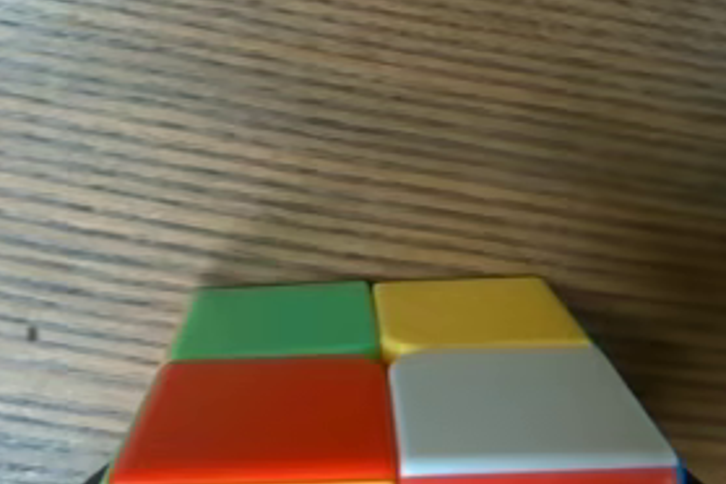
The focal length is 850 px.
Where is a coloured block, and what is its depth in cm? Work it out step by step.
Position in the image: (461, 313)
Endpoints: (377, 321), (567, 308)
Size in the image = √((567 - 377)² + (321 - 308)²) = 190 px
True size ≈ 2.5 cm
Depth = focal length × true size / size in the image = 850 × 2.5 / 190 = 11.2 cm
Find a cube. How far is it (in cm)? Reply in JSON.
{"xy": [542, 477], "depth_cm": 7.3}
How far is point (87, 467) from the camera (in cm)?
12.5
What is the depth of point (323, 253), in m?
0.120
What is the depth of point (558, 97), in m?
0.117
